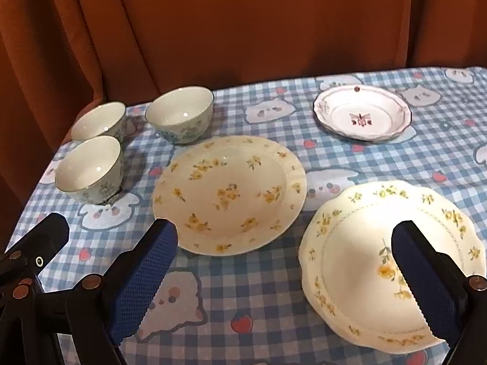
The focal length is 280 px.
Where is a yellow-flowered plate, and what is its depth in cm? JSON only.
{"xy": [233, 194], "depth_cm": 38.5}
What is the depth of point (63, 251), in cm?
31.0
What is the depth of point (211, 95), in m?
0.48
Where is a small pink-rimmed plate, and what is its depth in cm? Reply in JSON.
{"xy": [368, 113], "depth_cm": 51.4}
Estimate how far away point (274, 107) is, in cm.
56.2
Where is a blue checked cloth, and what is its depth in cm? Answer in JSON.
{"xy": [245, 340], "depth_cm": 23.6}
